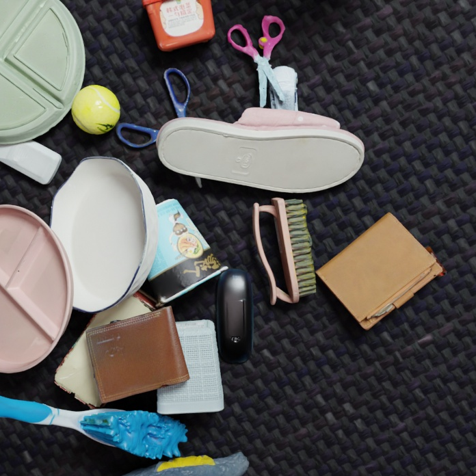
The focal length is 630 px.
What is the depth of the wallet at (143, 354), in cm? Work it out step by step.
Opposite edges: (91, 366), (180, 343)
Physical size parallel to the image plane ≈ 12.0 cm
Apparent size = √((180 − 91)² + (366 − 343)²) = 92 px
Distance = focal length × physical size / apparent size = 630 × 12.0 / 92 = 82.2 cm
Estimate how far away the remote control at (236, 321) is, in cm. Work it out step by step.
Opposite edges: (235, 268), (234, 363)
Physical size parallel to the image plane ≈ 13.4 cm
Apparent size = √((235 − 234)² + (363 − 268)²) = 95 px
Distance = focal length × physical size / apparent size = 630 × 13.4 / 95 = 88.9 cm
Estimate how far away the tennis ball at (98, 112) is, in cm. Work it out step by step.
Opposite edges: (95, 84), (95, 134)
Physical size parallel to the image plane ≈ 6.8 cm
Apparent size = 134 − 84 = 50 px
Distance = focal length × physical size / apparent size = 630 × 6.8 / 50 = 85.7 cm
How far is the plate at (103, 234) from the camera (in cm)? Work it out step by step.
Opposite edges: (99, 156), (99, 312)
Physical size parallel to the image plane ≈ 20.5 cm
Apparent size = 312 − 156 = 156 px
Distance = focal length × physical size / apparent size = 630 × 20.5 / 156 = 82.8 cm
